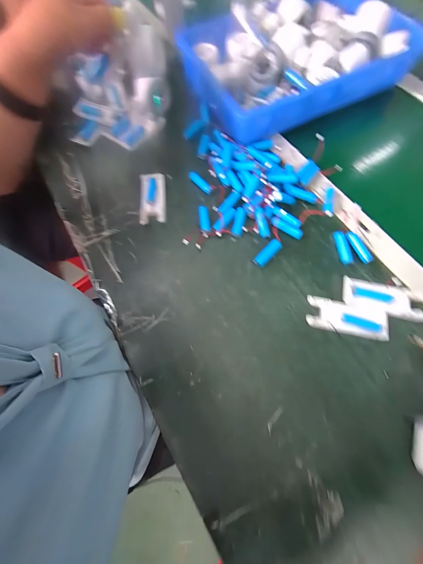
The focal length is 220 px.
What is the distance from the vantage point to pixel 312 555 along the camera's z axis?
0.786 feet

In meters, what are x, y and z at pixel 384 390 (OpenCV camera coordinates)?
(0.225, 0.140, 0.291)

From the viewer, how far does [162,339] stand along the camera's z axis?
1.070ft

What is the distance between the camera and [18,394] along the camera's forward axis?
187 mm

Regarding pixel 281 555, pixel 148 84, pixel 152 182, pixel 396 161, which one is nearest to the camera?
pixel 281 555

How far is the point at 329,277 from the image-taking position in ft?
1.136

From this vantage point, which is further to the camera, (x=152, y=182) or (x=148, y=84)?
(x=148, y=84)

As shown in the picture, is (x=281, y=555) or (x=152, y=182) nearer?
(x=281, y=555)

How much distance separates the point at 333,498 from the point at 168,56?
86.7 cm

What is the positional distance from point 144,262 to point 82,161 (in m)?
0.277

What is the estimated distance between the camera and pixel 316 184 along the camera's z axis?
15.79 inches

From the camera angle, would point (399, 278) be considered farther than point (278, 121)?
No

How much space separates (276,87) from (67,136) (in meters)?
0.412

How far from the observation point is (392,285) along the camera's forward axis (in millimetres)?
330

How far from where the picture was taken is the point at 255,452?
0.276 m

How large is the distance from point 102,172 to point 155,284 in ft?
0.906

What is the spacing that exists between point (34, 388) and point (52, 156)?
1.505 ft

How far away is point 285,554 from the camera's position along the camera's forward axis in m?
0.244

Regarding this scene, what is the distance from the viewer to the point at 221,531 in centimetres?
24.8

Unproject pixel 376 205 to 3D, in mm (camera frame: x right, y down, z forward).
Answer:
(463, -214, 628)

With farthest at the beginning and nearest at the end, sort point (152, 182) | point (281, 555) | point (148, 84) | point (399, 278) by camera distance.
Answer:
point (148, 84), point (152, 182), point (399, 278), point (281, 555)

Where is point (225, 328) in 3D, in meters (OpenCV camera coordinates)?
(0.021, 0.069, 0.329)

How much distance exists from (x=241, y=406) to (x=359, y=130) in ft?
1.944
